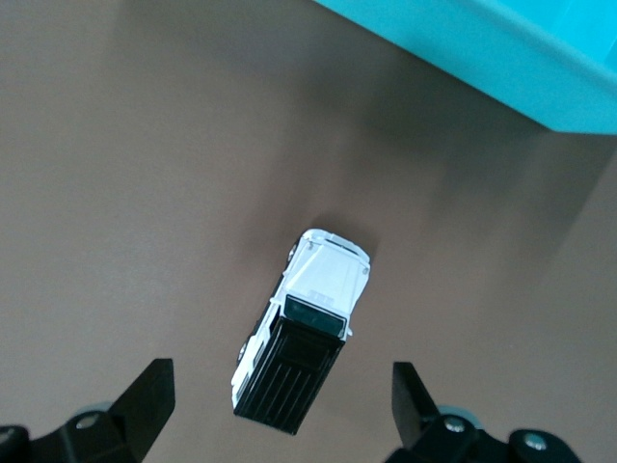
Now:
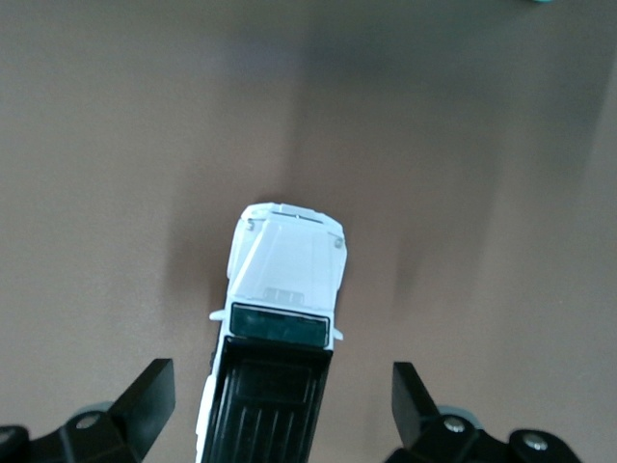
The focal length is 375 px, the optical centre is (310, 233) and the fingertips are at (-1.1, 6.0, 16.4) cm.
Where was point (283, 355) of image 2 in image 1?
[313, 336]
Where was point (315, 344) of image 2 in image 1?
[334, 335]
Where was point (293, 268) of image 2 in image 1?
[331, 281]
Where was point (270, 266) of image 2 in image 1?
[317, 276]
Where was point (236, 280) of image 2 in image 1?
[292, 279]
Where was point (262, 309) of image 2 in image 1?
[305, 303]
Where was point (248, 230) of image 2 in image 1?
[307, 248]
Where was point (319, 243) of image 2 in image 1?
[352, 268]
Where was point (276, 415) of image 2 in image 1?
[299, 373]
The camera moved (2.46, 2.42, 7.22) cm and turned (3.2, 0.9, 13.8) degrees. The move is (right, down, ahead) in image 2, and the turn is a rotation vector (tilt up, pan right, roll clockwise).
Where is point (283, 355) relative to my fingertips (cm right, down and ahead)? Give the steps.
Match in image 1: (313, 336)
Lens distortion: small
With the camera's turn undone = (313, 336) rotated by (-3.2, -0.9, -13.8) degrees = (335, 356)
Shift in x = 335 − 283 = 52 px
Pixels from centre = 335 − 310 = 25 px
Depth = (focal length × move right − pixels from centre × move ahead) / shift = (375 × 2.46 − 25 × 7.22) / 52 = (922.5 − 180.5) / 52 = 742 / 52 = 14.3 cm
Right of the camera = (x − centre x) × depth / focal length = (283 − 310) × 14.3 / 375 = -1.0 cm
Down from the camera = (y − centre y) × depth / focal length = (355 − 233) × 14.3 / 375 = 4.7 cm
From the fingertips = (right, down, depth) − fingertips = (-1.0, 4.7, 14.3) − (-1.1, 6.0, 16.4) = (0.1, -1.3, -2.1) cm
If I closed now, would that point be between the fingertips? maybe
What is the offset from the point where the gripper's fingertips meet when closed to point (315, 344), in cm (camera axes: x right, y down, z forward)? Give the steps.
Match in image 1: (334, 335)
Lens distortion: small
With the camera's turn undone = (334, 335) rotated by (-3.2, -0.9, -13.8) degrees = (355, 349)
Shift in x = 355 − 315 = 40 px
Pixels from centre = 355 − 310 = 45 px
Depth = (focal length × move right − pixels from centre × move ahead) / shift = (375 × 2.46 − 45 × 7.22) / 40 = (922.5 − 324.9) / 40 = 597.6 / 40 = 14.9 cm
Right of the camera = (x − centre x) × depth / focal length = (315 − 310) × 14.9 / 375 = 0.2 cm
Down from the camera = (y − centre y) × depth / focal length = (344 − 233) × 14.9 / 375 = 4.4 cm
From the fingertips = (right, down, depth) − fingertips = (0.2, 4.4, 14.9) − (-1.1, 6.0, 16.4) = (1.3, -1.6, -1.5) cm
If I closed now, would that point be between the fingertips? maybe
